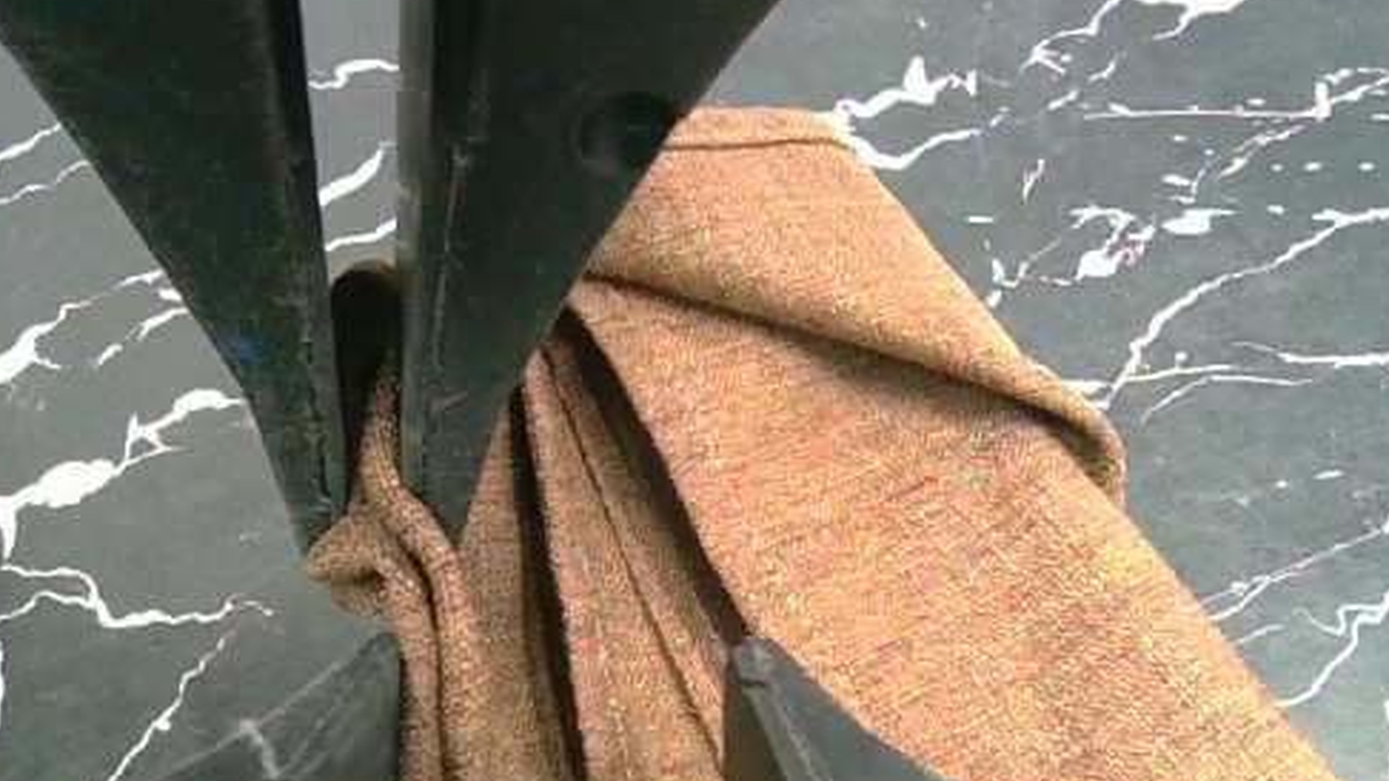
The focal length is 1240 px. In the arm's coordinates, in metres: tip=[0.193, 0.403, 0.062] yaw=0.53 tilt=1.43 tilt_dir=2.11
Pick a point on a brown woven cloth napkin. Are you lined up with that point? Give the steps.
Brown woven cloth napkin: at (800, 466)
Going straight down, the gripper lands at: (580, 742)
Gap right in the image ≈ 0.034 m
Gap up in the image ≈ 0.046 m
Image right, in the arm's axes = (cos(yaw), sin(yaw)) = (cos(0.53), sin(0.53)) = (0.863, 0.506)
Image up, in the arm's axes = (-sin(yaw), cos(yaw)) = (-0.506, 0.863)
Move = gap right × image right + gap up × image up = 0.034 × (0.863, 0.506) + 0.046 × (-0.506, 0.863) = (0.006, 0.057) m
Goal = tip + move = (0.193, 0.403) + (0.006, 0.057) = (0.199, 0.460) m
Distance to move = √(0.006² + 0.057²) = 0.057 m
Lined up (within 0.02 m)? 0.057 ≥ 0.02, so no
